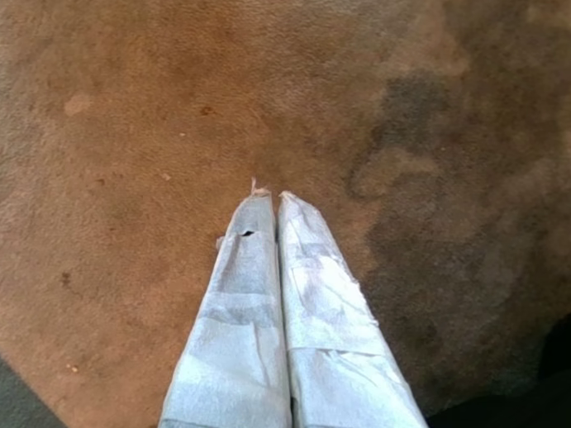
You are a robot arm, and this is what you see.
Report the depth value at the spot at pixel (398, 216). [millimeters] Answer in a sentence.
The z-distance from the camera to the spot at pixel (398, 216) is 540 millimeters.
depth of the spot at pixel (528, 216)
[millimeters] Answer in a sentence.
The camera sees the spot at pixel (528, 216) at a depth of 551 millimeters.
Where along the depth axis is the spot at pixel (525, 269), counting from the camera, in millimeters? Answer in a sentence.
The spot at pixel (525, 269) is at a depth of 557 millimeters.
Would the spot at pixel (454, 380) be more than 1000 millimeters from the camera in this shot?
no
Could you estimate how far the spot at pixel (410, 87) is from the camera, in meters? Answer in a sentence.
The range from the camera to the spot at pixel (410, 87) is 0.526 meters.
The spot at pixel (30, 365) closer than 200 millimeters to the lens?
no
